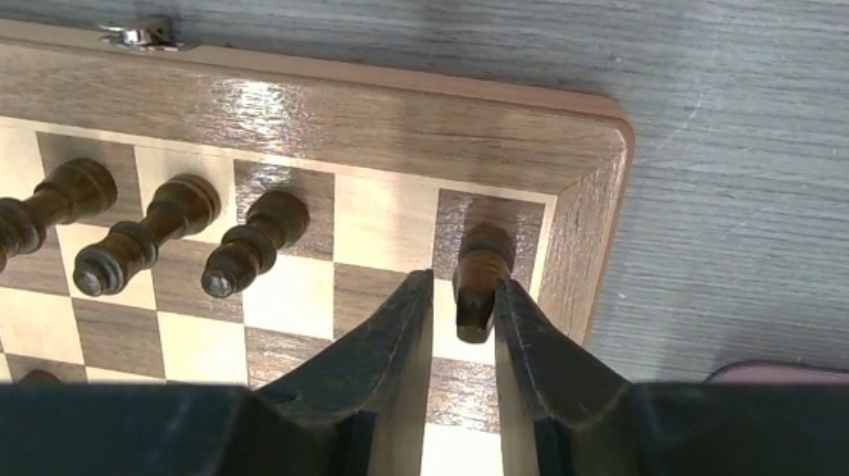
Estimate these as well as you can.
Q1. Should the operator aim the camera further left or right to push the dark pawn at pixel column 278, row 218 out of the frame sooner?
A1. Right.

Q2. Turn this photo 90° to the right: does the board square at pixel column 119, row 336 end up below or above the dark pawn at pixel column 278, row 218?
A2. Above.

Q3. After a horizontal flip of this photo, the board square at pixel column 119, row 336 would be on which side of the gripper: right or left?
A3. Right.

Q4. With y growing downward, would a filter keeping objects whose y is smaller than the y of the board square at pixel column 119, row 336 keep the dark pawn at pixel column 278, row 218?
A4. Yes.

